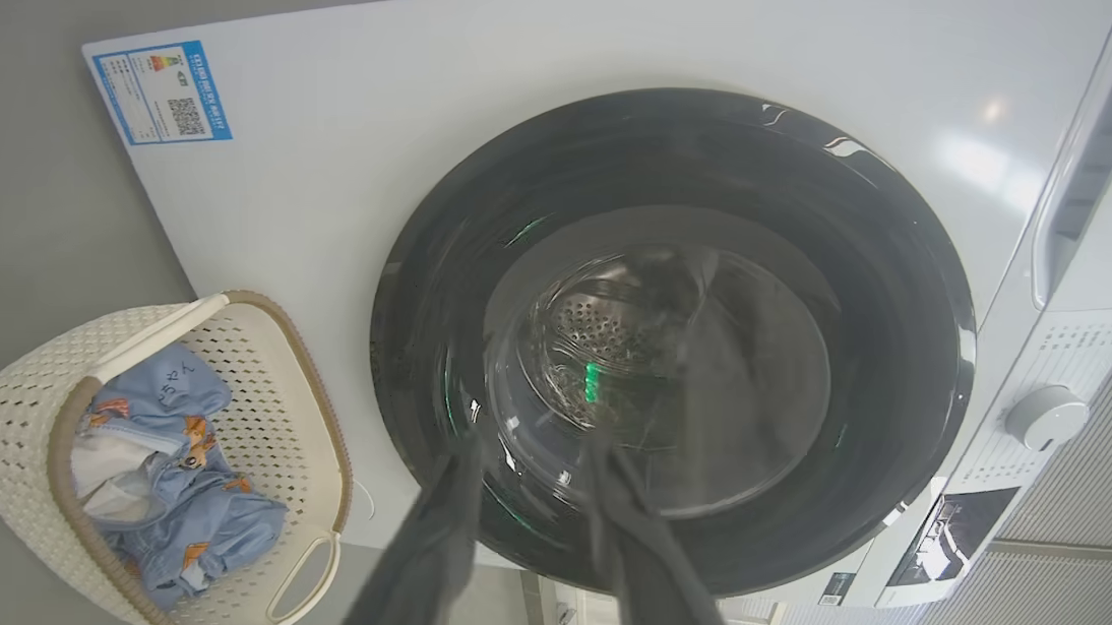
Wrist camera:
gripper aperture needed for the blue label sticker in cm? 6.5 cm
How far is the blue label sticker from me, looking through this camera in cm? 34.9 cm
Say the depth of the cream basket. Answer in cm. 27.6 cm
